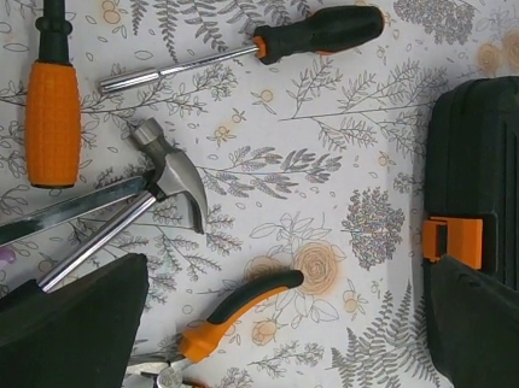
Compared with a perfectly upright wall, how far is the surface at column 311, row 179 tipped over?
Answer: About 90°
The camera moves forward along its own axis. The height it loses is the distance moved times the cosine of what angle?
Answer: About 23°
